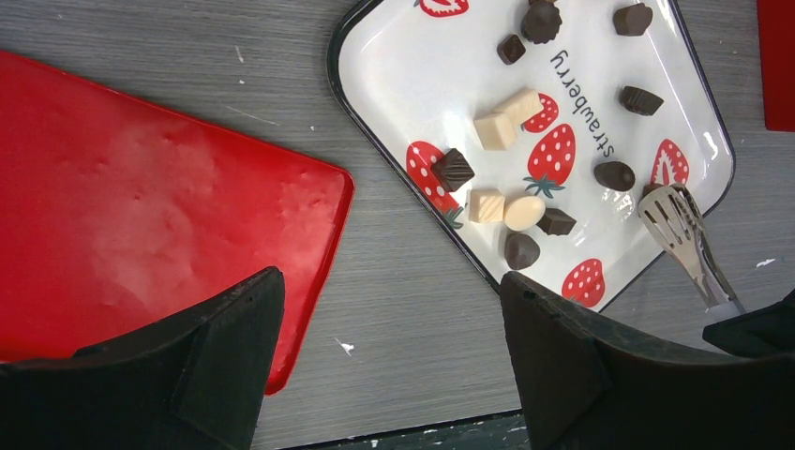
How wide should I open the fingers to get around the chocolate at column 451, row 169, in centimetres? Tell me briefly.
Approximately 2.6 centimeters.
Need depth of the chocolate at column 451, row 169 from the camera. Measure in centimetres. Tell me briefly.
31.9 centimeters from the camera.
Estimate the distance from the camera to the white strawberry-print tray at column 421, row 77. Measure in centimetres. Tell me briefly.
Looks like 30.4 centimeters.
